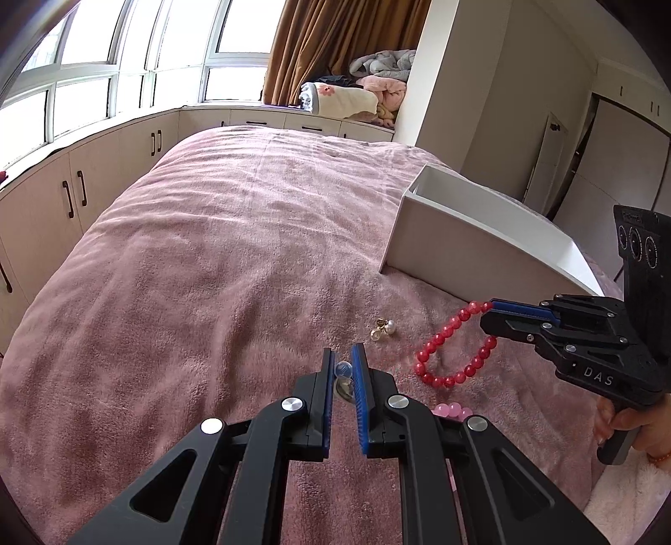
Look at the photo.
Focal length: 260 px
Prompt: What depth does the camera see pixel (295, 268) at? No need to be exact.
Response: Roughly 25 cm.

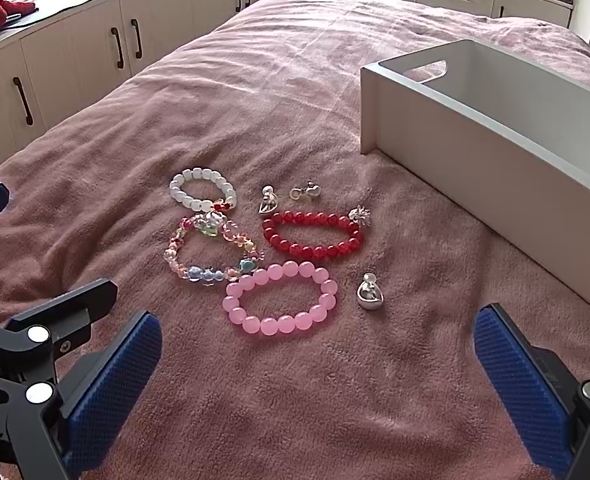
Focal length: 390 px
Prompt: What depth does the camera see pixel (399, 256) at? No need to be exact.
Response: Roughly 30 cm.

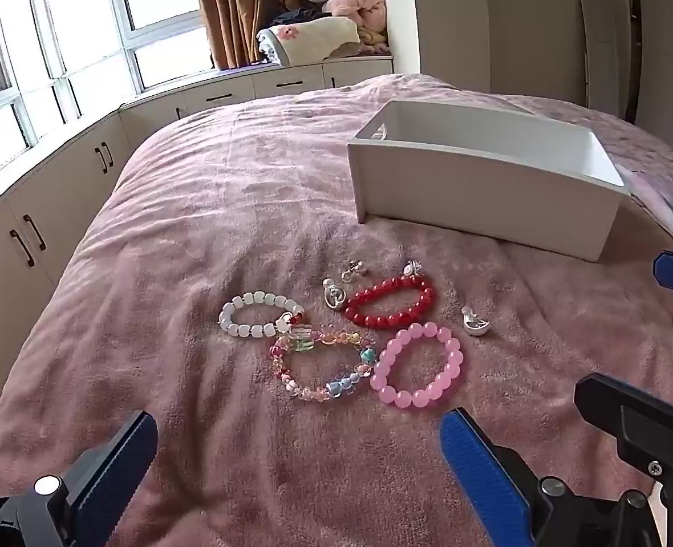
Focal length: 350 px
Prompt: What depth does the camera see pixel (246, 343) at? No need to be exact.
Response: Roughly 27 cm.

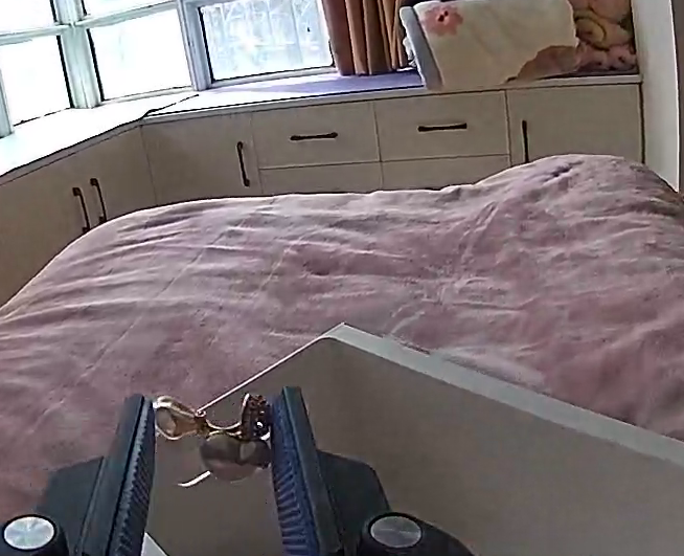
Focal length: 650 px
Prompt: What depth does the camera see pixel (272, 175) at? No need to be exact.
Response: Roughly 181 cm.

